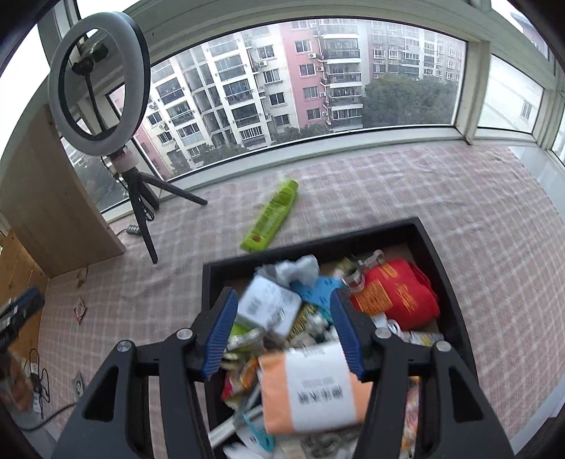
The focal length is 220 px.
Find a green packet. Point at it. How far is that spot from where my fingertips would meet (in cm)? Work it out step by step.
Where the fingertips would meet: pixel (284, 294), depth: about 12.9 cm
Green packet: pixel (272, 219), depth: about 36.9 cm
Forward = object depth - fingertip depth = 36.9 - 12.9 = 24.0 cm
Right of the fingertips: about -1.9 cm
Down from the fingertips: about -6.2 cm
Straight-line distance = sqrt(forward^2 + right^2 + down^2) = sqrt(24.0^2 + (-1.9)^2 + (-6.2)^2) = 24.9 cm
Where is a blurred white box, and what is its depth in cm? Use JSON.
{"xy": [268, 309], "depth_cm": 24.1}
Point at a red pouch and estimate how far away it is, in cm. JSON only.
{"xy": [399, 300], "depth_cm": 21.5}
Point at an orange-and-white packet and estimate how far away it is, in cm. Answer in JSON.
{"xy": [311, 385], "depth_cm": 15.5}
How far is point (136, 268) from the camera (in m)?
0.383
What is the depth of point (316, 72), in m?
0.347
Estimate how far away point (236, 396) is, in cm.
19.7
